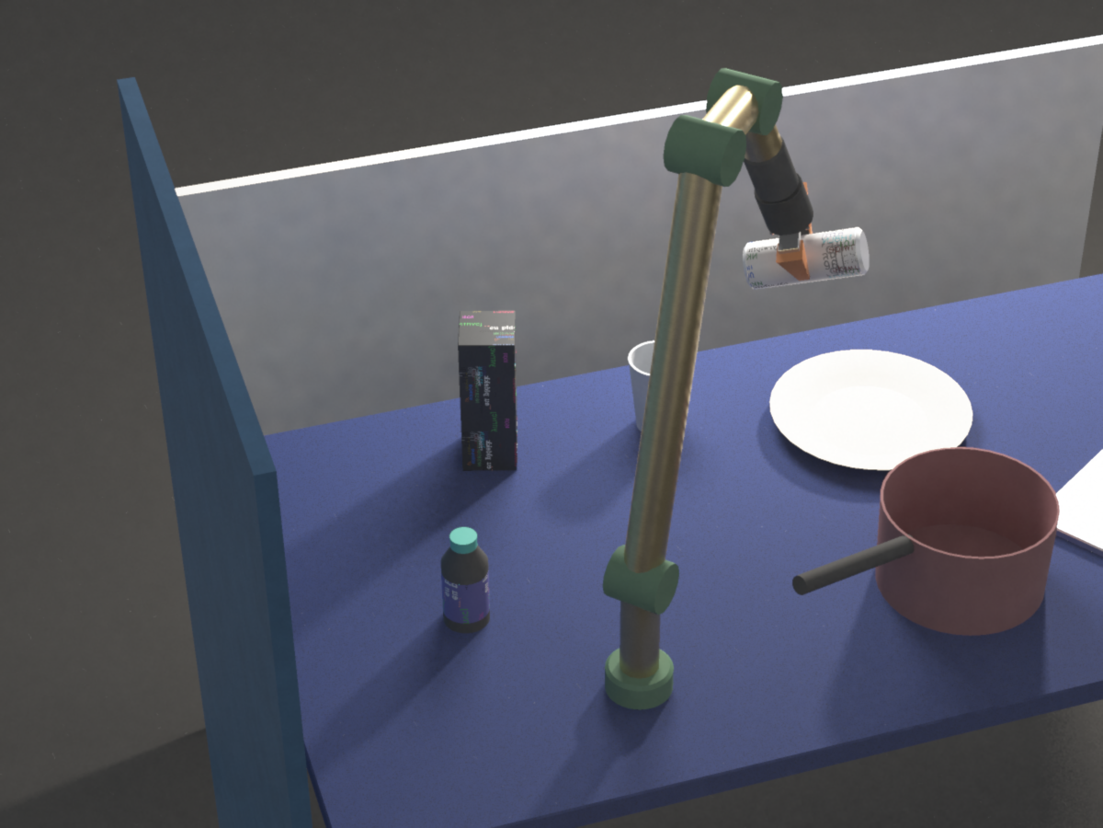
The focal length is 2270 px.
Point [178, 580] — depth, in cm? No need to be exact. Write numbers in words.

three hundred seventy-one centimetres

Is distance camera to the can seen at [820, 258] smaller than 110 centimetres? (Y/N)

N

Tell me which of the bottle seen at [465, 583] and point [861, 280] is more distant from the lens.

point [861, 280]

